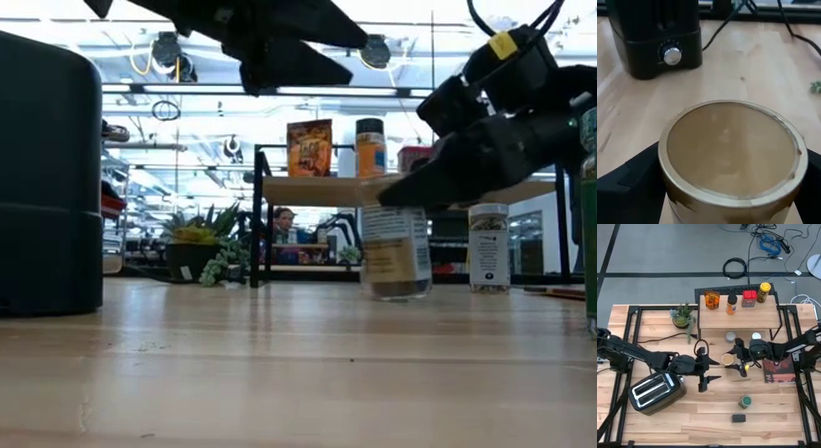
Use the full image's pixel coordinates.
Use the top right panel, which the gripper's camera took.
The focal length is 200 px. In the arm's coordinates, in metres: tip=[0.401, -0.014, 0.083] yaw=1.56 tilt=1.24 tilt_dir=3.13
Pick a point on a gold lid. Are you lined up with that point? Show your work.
Gold lid: at (729, 149)
Spot straight below the gripper: (728, 147)
Gap right in the image ≈ 0.001 m
Gap up in the image ≈ -0.001 m
Image right, in the arm's axes = (cos(yaw), sin(yaw)) = (cos(1.56), sin(1.56)) = (0.011, 1.000)
Image up, in the arm's axes = (-sin(yaw), cos(yaw)) = (-1.000, 0.011)
Move = gap right × image right + gap up × image up = 0.001 × (0.011, 1.000) + (-0.001) × (-1.000, 0.011) = (0.001, 0.001) m
Target = tip + move = (0.401, -0.014) + (0.001, 0.001) = (0.402, -0.013) m
Distance to move = √(0.001² + 0.001²) = 0.001 m
Lined up (within 0.02 m)? 0.001 < 0.02, so yes
